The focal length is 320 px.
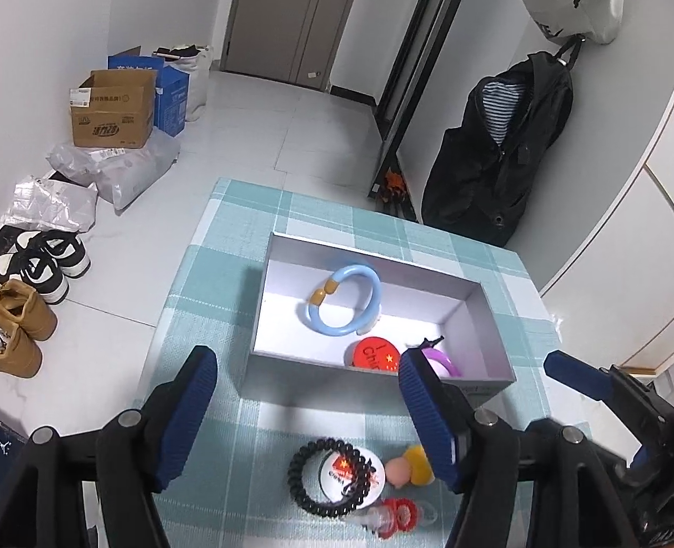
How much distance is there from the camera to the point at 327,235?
0.34 meters

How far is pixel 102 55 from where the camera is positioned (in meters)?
0.74

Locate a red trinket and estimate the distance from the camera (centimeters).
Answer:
[393,518], 15.3 centimeters

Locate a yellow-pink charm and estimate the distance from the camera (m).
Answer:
[412,467], 0.177 m

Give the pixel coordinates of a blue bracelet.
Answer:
(344, 306)

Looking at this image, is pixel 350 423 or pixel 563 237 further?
pixel 563 237

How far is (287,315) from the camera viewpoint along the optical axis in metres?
0.25

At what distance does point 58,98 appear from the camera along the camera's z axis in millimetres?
607

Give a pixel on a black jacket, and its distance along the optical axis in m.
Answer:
(495, 161), 0.536 m

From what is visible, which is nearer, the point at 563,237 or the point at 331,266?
the point at 331,266

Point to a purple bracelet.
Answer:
[444,362]

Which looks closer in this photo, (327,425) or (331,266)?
(327,425)

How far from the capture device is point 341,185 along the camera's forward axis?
1.29 meters

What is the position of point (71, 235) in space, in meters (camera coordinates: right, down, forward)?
(-0.653, -0.098, 0.601)

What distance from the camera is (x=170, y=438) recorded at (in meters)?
0.07

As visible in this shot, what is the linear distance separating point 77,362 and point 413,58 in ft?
6.99

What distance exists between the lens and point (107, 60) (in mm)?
784

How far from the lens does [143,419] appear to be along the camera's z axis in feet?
0.22

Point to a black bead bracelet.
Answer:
(322,475)

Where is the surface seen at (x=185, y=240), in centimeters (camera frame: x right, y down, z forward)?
(-41.9, -9.3, 83.0)

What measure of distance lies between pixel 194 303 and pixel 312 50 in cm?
244.9

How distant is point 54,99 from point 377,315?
1.10 meters

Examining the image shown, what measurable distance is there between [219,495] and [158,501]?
0.122 feet
